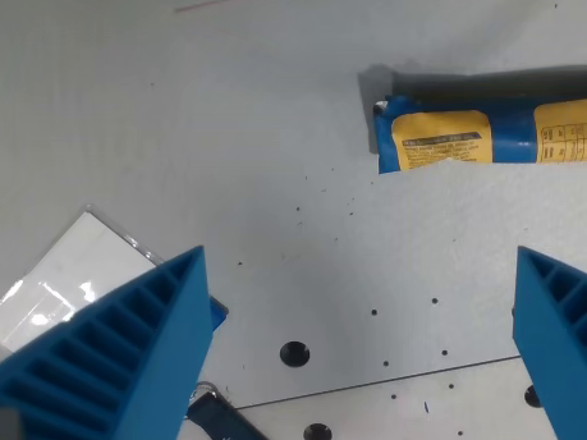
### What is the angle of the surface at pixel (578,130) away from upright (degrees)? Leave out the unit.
65

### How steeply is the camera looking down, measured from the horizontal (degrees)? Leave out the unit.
67

